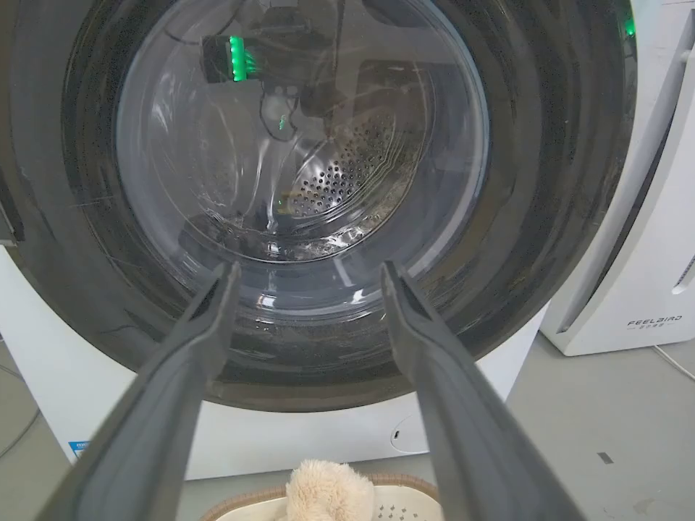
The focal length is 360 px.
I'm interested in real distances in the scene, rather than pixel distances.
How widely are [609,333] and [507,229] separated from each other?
636 mm

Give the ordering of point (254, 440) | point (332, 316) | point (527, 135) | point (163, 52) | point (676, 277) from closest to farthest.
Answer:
point (163, 52), point (527, 135), point (332, 316), point (254, 440), point (676, 277)

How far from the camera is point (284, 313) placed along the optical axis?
366 millimetres

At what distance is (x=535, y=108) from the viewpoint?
0.285m

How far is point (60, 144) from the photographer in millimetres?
234

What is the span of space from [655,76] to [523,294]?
19.37 inches

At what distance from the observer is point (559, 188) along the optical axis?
307mm

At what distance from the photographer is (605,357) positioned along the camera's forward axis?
83.0cm

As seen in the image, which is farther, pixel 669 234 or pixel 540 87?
pixel 669 234

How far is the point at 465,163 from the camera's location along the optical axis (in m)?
0.337

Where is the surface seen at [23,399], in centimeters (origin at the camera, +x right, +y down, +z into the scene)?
(-60.9, 26.5, 59.8)

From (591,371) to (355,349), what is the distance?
26.69 inches

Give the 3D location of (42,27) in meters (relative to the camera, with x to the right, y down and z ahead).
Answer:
(-0.192, -0.148, 0.194)

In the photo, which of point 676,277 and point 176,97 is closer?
point 176,97

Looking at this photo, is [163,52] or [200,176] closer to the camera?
[163,52]

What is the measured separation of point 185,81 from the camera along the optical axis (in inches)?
10.57

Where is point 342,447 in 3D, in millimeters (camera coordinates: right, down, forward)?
(-10, 270, 512)

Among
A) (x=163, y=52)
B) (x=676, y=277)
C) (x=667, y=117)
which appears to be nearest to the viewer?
(x=163, y=52)

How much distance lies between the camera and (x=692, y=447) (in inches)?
25.29

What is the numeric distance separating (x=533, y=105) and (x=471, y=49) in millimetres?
66

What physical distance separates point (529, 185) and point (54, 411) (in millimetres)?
557

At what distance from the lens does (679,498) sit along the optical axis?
56.3 centimetres

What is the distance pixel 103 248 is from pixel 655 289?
0.929 meters
